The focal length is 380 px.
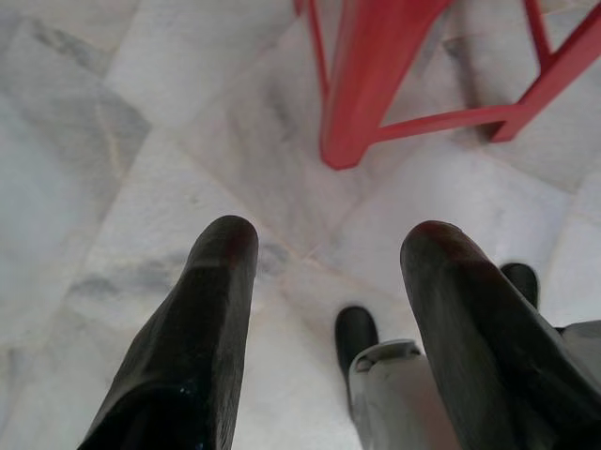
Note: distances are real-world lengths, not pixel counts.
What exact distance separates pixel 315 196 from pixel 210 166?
7.53 inches

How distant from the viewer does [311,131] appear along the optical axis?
0.66 metres

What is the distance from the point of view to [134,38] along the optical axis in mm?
697

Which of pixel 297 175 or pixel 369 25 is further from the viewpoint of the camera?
pixel 297 175

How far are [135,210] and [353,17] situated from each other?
511mm

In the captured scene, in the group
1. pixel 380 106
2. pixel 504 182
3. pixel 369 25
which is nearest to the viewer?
pixel 369 25

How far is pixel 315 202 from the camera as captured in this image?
2.122 ft

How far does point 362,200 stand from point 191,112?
0.34 meters

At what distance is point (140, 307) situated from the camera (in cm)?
65.4

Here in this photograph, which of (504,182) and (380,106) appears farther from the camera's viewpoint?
(504,182)

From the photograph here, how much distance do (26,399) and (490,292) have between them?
0.83 meters

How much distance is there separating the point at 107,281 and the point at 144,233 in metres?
0.10

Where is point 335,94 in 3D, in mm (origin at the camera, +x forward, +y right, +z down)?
(443, 36, -153)

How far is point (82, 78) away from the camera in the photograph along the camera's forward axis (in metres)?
0.70

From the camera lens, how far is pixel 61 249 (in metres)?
0.67

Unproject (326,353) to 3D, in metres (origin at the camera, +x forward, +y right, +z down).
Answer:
(0.630, 0.036, 0.212)

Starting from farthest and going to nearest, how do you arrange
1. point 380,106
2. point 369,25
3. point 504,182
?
point 504,182 → point 380,106 → point 369,25

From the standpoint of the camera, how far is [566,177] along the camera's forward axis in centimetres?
63.8

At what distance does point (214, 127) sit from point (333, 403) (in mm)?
510

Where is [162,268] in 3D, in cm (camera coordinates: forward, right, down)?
(65.6, -24.4, 7.4)

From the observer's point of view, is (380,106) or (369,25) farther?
(380,106)

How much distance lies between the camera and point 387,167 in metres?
0.65

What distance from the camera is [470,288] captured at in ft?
0.24
